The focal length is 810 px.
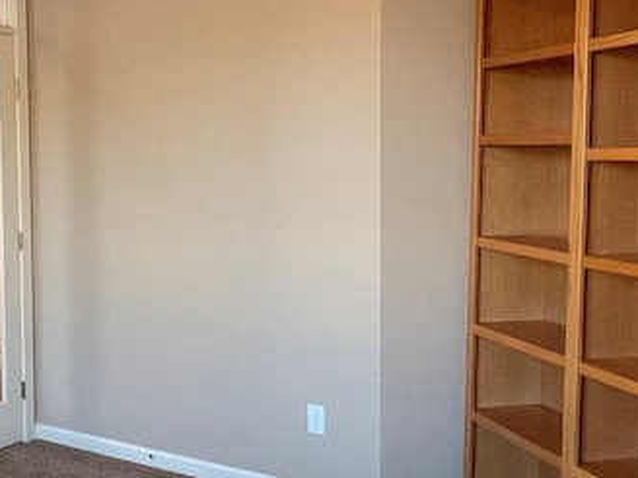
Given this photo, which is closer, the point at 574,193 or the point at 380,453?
the point at 574,193

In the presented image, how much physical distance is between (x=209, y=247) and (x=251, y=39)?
2.96ft

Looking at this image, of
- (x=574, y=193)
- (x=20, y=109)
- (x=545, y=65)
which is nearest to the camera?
(x=574, y=193)

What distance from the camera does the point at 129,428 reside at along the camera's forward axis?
3.77 metres

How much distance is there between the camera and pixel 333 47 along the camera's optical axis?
3.15 metres

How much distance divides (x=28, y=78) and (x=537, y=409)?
2.69 m

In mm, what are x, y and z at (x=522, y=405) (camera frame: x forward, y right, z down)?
(3314, 766, 635)

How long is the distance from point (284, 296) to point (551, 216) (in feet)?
3.52

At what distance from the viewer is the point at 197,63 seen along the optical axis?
3.42m

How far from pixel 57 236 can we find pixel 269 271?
1.17m

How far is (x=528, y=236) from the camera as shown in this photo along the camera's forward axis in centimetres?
321

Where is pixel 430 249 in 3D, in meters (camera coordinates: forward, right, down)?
(3.24, 0.42, 0.04)

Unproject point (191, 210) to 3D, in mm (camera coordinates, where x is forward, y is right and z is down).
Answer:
(3509, -558, -123)

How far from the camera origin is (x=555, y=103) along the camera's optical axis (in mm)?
3238

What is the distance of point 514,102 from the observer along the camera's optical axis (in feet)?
10.4

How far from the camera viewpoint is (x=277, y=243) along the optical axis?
335cm

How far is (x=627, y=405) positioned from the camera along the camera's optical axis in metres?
2.81

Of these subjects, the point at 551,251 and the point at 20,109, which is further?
the point at 20,109

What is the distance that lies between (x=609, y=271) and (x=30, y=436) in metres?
2.83

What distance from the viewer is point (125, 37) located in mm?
3550

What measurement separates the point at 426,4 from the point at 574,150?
0.86 metres

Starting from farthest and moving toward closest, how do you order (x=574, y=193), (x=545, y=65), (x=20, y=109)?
(x=20, y=109), (x=545, y=65), (x=574, y=193)

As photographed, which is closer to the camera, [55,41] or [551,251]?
[551,251]
